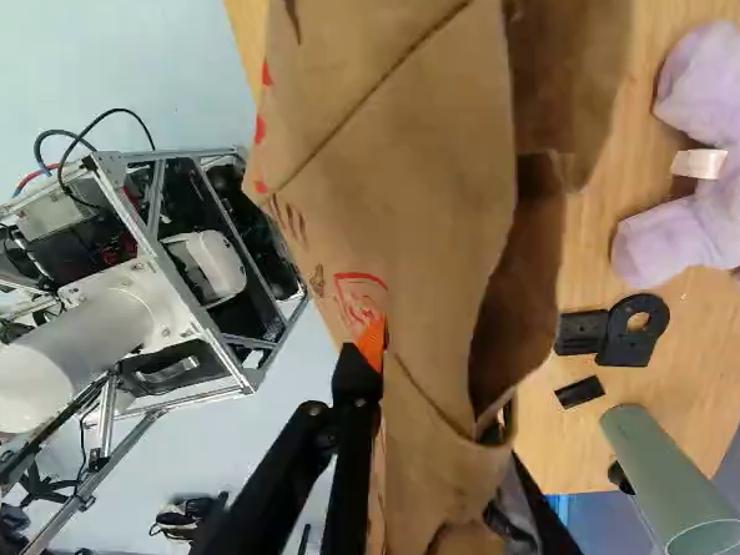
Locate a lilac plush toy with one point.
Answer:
[728, 161]

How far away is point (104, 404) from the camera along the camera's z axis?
2.211ft

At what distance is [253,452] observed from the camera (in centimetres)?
172.9

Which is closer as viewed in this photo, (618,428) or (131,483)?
(618,428)

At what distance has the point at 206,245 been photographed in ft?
2.38

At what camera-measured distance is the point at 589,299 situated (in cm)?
35.1

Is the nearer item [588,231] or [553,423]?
[588,231]

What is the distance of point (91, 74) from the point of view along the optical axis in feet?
3.14

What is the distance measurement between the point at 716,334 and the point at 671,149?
0.881 feet

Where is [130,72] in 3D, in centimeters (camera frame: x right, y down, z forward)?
(-73.0, -62.5, 95.3)

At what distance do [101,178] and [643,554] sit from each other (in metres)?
1.57

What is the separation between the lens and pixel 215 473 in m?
1.88

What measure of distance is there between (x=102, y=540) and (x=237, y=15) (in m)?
3.96

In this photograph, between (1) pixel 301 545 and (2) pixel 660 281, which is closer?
(2) pixel 660 281

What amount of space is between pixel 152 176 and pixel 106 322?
30.7cm

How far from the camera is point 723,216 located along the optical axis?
0.22 metres

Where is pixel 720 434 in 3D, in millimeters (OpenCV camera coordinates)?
(564, 253, 416)

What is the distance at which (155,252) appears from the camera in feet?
1.94
